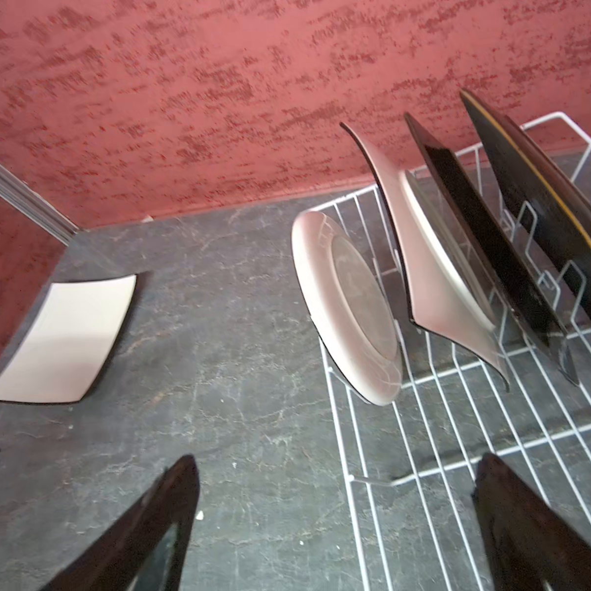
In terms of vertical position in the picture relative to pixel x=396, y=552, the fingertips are further up.
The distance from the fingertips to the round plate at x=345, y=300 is 19 centimeters.
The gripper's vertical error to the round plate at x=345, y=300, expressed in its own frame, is 5 centimeters down.
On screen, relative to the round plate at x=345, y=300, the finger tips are lower.
